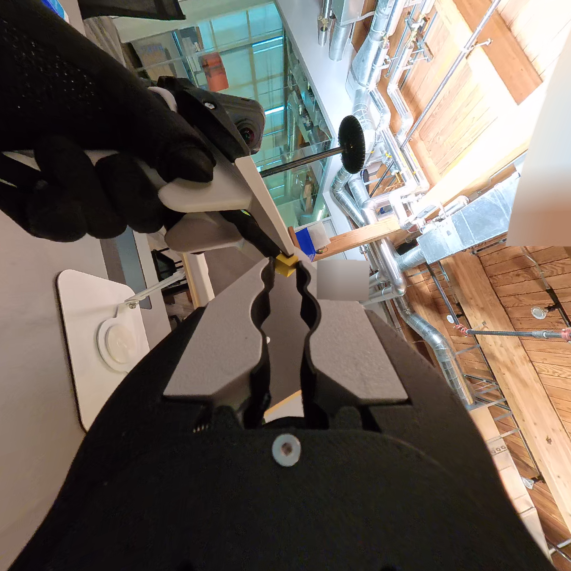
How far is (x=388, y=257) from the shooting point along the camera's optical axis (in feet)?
10.12

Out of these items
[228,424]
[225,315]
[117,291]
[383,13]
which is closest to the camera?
[228,424]

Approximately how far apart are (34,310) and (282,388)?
1.081 ft

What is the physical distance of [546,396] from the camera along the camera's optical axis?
2.65 meters

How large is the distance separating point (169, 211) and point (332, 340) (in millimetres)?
140

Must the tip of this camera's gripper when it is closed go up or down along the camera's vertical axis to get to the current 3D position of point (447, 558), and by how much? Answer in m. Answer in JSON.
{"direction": "down", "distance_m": 0.057}

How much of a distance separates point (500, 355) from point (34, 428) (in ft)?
12.20

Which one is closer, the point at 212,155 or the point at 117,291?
the point at 212,155

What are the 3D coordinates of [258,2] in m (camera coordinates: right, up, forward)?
(-0.427, 4.437, 3.760)

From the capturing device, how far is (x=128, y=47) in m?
3.81

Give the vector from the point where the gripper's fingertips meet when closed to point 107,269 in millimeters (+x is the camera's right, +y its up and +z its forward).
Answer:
(-315, 13, 272)

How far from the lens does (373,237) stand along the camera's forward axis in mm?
2882

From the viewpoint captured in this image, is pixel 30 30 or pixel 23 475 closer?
pixel 30 30

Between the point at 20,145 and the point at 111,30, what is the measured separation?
5.23 meters

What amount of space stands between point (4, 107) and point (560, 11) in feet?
10.35

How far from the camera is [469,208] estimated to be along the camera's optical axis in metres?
1.87

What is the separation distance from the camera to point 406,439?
2.16 inches

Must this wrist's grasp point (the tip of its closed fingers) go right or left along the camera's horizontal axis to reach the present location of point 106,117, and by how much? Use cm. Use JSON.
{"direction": "left", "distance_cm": 9.3}

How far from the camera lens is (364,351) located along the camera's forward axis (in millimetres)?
77

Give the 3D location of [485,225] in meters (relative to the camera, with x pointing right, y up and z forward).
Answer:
(1.486, 0.445, 1.781)

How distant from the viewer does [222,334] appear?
82 mm

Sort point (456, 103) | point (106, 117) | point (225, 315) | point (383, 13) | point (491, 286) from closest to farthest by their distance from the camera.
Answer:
1. point (225, 315)
2. point (106, 117)
3. point (383, 13)
4. point (456, 103)
5. point (491, 286)

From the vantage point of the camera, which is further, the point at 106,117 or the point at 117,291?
the point at 117,291

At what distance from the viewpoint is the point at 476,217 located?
6.009ft

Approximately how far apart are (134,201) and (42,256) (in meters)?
0.28

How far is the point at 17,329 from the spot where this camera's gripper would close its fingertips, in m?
0.30

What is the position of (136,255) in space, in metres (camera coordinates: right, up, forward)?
(-0.338, 0.068, 0.544)
